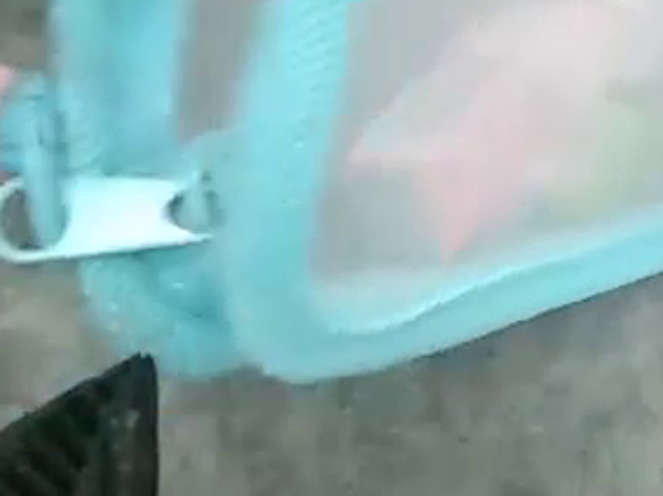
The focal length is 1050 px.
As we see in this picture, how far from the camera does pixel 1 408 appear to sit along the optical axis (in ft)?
0.626

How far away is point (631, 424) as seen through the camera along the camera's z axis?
9.98 inches

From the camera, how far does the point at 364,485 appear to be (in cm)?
22.4

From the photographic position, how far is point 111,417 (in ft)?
0.390

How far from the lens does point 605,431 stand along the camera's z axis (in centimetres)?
25.0

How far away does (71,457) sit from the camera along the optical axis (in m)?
0.112

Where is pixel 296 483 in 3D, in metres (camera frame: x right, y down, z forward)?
(-0.007, 0.048, 0.217)

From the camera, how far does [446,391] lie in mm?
232

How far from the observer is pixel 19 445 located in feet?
0.360

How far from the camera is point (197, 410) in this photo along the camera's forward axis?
208 millimetres

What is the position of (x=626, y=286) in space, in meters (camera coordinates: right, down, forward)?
(0.068, 0.009, 0.254)

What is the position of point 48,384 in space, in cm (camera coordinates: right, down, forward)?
(-5.3, 2.6, 19.5)
